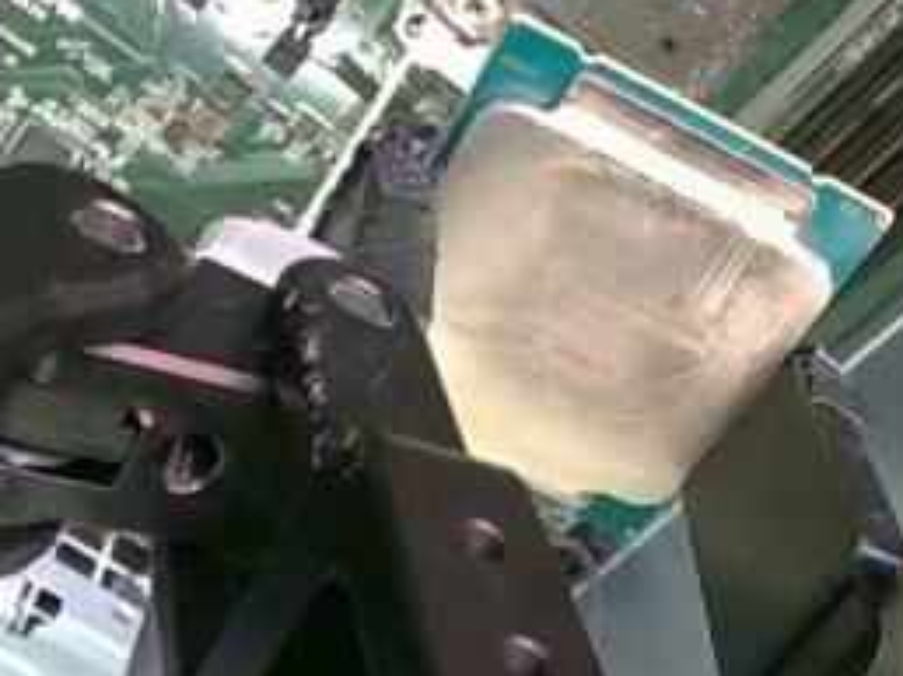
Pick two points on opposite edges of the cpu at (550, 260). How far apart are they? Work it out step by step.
Actual size ≈ 4.1 cm
Edges: (433, 197), (765, 376)
Size in the image = √((765 - 433)² + (376 - 197)²) = 377 px
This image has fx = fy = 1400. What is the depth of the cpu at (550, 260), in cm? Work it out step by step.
Distance from the camera = focal length × actual size / size in the image = 1400 × 4.1 / 377 = 15.2 cm
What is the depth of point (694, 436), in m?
0.156
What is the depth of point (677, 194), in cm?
13.7
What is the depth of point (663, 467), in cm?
15.9
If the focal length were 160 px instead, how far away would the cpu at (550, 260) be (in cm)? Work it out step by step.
Distance from the camera = focal length × actual size / size in the image = 160 × 4.1 / 377 = 1.7 cm
